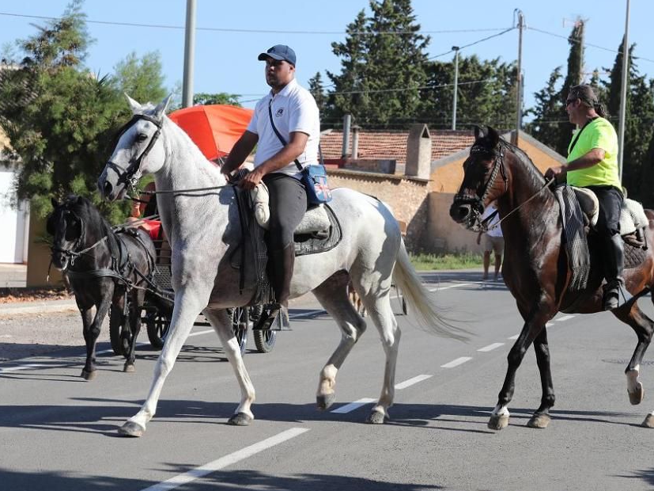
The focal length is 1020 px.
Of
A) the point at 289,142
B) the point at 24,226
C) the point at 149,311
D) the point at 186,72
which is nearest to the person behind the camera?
the point at 289,142

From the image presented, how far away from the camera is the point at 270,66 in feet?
26.2

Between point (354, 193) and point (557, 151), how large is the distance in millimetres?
55042

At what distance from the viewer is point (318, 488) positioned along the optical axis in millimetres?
6177

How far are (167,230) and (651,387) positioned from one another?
5639 mm

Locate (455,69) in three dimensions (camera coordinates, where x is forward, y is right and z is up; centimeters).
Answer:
(7544, 940, 1292)

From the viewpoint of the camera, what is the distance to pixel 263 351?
12842 mm

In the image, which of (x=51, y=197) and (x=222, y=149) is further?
(x=51, y=197)

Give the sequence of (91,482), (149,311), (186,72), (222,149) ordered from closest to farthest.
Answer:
(91,482)
(149,311)
(222,149)
(186,72)

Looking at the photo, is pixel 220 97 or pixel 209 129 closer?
pixel 209 129

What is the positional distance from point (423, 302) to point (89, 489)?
13.7ft

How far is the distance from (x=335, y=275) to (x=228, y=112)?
797 cm

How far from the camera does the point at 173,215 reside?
770 centimetres

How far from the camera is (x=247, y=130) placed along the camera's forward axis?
27.6 ft

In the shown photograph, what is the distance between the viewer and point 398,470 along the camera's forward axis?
671 centimetres

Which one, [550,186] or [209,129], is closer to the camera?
[550,186]

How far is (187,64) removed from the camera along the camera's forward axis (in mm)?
18689

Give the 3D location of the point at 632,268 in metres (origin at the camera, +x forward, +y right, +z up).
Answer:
(8.86, 2.62, -0.19)

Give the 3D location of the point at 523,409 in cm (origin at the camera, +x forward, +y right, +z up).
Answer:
(927, 177, -147)

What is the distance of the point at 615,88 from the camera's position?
55717mm

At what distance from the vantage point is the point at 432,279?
1146 inches

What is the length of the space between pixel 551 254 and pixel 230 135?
8.50 metres

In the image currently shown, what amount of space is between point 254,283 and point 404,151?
46.4 m
